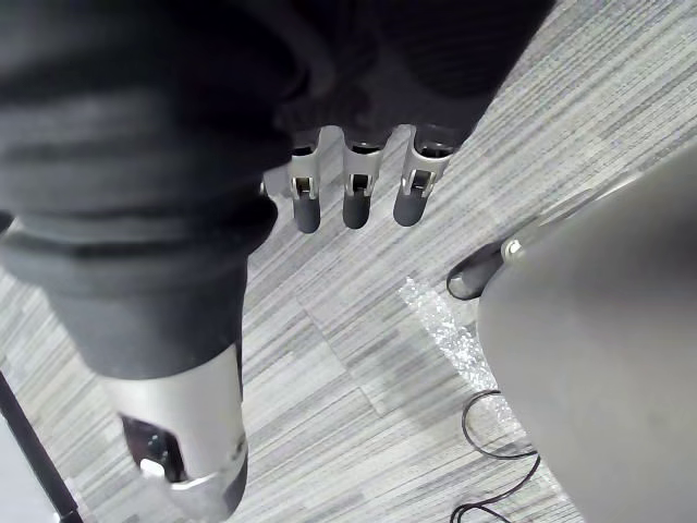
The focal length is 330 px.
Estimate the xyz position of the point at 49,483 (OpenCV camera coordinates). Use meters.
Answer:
(-0.860, 0.623, 0.986)

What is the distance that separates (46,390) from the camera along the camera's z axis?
3.353 feet

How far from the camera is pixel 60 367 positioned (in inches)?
38.86

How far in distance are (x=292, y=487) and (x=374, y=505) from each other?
0.185 meters

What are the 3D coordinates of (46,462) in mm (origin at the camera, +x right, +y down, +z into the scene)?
(-889, 573, 1010)

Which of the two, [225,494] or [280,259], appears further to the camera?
[280,259]

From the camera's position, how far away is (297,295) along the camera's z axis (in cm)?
67.8

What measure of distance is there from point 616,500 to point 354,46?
207 mm

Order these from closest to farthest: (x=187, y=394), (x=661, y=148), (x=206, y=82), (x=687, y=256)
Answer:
(x=206, y=82)
(x=187, y=394)
(x=687, y=256)
(x=661, y=148)

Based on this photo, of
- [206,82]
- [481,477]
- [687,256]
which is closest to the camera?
[206,82]

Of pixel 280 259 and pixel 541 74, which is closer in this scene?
pixel 541 74

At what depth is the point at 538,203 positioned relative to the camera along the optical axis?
0.510 m

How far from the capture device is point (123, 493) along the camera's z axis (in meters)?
0.934

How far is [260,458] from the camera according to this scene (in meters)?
0.757

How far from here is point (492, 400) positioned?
56.8 cm

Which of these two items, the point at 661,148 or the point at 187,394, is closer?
the point at 187,394

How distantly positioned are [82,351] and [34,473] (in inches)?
54.00

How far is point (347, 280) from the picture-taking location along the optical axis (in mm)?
634

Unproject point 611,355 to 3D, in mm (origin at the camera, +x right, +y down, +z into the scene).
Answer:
(126, 37, 151)

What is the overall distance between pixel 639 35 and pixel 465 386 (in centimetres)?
58.0

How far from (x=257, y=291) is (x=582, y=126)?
0.631 meters

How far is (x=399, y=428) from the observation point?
2.078 feet

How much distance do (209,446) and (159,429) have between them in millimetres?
13
